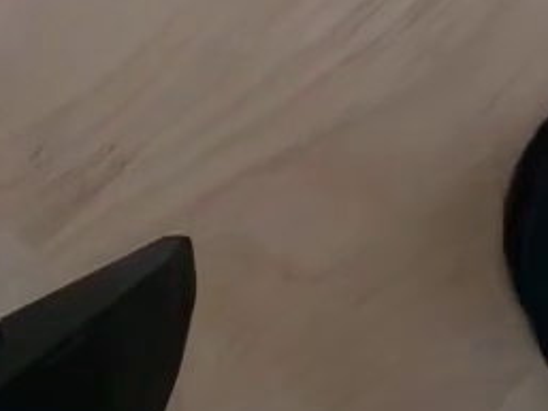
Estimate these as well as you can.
real distance the surface at (500, 405) to the surface at (94, 11) ... 118 mm
the surface at (94, 11) z distance from camera ... 148 mm
additional distance the surface at (500, 405) beyond the surface at (82, 290) ... 52 mm
depth of the surface at (312, 135) ... 144 mm
depth reading for the surface at (506, 269) ... 140 mm
camera depth of the surface at (502, 169) ... 140 mm
line length the surface at (506, 269) to the surface at (502, 169) ... 21 mm
depth reading for the surface at (355, 122) ... 143 mm
